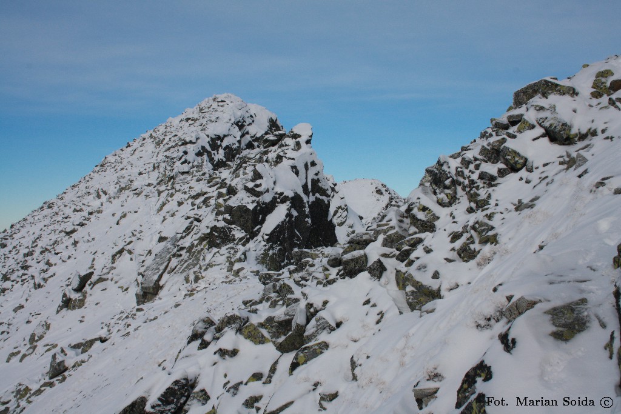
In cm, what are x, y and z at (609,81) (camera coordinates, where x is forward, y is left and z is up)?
(1393, -1283, 538)

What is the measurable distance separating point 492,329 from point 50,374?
82.8 ft

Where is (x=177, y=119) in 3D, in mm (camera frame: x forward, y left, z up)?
(60188, 24650, 16284)

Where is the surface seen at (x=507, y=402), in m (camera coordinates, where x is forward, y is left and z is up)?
(4.44, -2.69, -2.67)

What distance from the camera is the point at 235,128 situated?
4641 centimetres

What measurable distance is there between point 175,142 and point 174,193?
1531 cm

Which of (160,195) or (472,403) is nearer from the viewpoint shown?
(472,403)

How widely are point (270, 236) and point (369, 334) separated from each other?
17.0 m

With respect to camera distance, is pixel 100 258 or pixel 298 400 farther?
pixel 100 258

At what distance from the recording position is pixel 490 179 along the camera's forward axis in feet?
46.8

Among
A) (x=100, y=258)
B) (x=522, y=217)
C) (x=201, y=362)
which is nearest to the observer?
(x=522, y=217)

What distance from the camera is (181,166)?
4116 centimetres

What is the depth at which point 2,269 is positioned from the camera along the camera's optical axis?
4706cm

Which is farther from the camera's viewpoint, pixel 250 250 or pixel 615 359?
pixel 250 250

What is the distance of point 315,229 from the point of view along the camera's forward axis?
32.5 m

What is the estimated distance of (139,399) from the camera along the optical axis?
11273 mm

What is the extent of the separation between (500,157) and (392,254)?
6.56 meters

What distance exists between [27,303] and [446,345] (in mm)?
45395

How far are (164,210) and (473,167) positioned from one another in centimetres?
3157

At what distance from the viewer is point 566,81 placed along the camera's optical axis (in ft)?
49.9

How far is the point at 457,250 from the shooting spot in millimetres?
11664

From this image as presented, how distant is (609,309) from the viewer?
4633mm

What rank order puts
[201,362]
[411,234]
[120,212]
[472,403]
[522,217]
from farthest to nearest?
[120,212], [411,234], [201,362], [522,217], [472,403]
